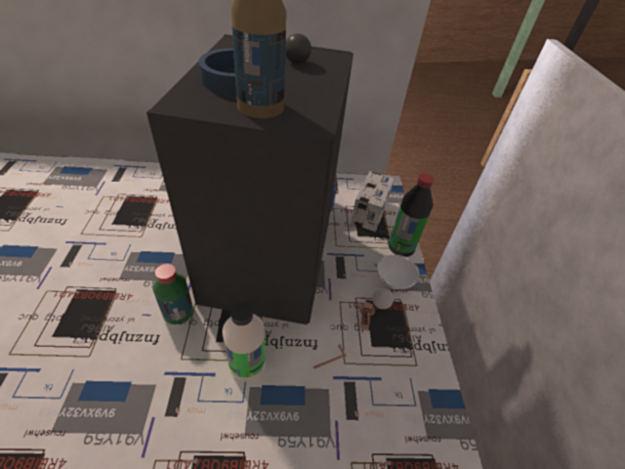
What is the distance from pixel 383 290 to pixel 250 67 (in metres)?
0.463

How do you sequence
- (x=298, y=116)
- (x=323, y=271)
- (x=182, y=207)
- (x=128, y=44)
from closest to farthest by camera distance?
(x=298, y=116) → (x=182, y=207) → (x=323, y=271) → (x=128, y=44)

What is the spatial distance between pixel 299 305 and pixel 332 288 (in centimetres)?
12.1

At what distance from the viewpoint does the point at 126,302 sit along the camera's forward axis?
27.20 inches

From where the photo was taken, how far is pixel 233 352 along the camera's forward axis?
1.770 ft

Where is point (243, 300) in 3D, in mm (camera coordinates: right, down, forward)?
(-122, 116, 663)

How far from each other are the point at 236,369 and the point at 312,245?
0.754ft

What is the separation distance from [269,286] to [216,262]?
9.5cm

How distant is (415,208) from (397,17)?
51.3cm

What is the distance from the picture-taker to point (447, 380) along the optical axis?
0.632 meters

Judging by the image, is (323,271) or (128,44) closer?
(323,271)

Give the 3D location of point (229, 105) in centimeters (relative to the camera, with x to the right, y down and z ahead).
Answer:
(-10.1, -15.6, 45.3)

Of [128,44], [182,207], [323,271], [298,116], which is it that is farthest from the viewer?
[128,44]

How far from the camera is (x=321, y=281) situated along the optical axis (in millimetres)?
758

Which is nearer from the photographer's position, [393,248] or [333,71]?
[333,71]

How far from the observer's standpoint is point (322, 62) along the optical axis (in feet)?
1.870

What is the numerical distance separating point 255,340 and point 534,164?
70.4 cm

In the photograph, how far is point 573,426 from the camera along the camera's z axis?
67.6 centimetres

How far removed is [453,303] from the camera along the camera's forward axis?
3.892 feet

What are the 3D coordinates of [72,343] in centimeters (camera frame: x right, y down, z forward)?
(-40.1, 18.2, 62.8)

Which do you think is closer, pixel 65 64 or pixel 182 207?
pixel 182 207

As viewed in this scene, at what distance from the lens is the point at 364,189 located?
2.819 feet

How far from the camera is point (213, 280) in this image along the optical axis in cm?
63.6
